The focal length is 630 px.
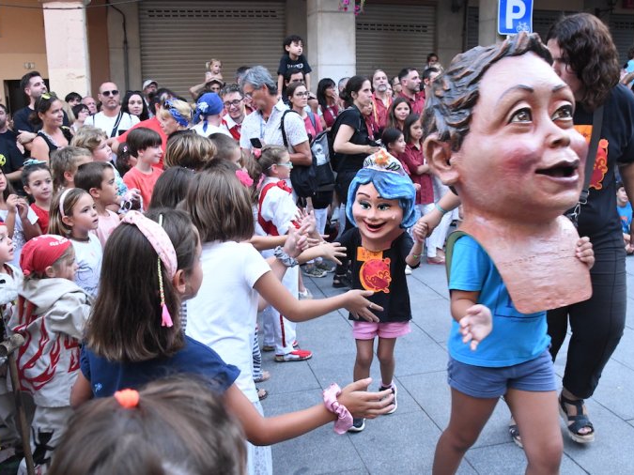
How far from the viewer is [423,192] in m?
6.92

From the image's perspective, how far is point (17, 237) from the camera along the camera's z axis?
4138mm

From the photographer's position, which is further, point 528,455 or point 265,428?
point 528,455

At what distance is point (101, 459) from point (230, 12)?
574 inches

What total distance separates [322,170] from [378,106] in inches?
62.7

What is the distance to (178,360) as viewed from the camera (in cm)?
185

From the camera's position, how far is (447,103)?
7.90 ft

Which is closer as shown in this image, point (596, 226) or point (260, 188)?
point (596, 226)

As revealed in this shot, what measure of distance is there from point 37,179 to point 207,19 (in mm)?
10964

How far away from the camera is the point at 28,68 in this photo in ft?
42.9

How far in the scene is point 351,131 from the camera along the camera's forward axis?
20.3 feet

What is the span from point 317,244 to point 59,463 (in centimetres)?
230

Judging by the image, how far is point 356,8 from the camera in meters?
11.8

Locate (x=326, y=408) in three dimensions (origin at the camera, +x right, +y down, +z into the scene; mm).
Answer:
(28, 511, 1885)

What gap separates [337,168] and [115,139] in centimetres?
223

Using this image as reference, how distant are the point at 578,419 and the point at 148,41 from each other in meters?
13.1

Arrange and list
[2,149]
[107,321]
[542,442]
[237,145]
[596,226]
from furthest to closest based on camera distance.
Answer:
1. [2,149]
2. [237,145]
3. [596,226]
4. [542,442]
5. [107,321]

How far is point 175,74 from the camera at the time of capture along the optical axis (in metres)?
14.4

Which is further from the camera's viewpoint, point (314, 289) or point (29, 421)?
point (314, 289)

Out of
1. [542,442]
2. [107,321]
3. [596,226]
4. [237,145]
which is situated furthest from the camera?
[237,145]

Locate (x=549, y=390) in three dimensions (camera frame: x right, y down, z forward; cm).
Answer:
(90, 59, 244)

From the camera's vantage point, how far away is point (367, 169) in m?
3.42

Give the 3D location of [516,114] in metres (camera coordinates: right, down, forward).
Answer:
(0.71, -0.43, 2.24)
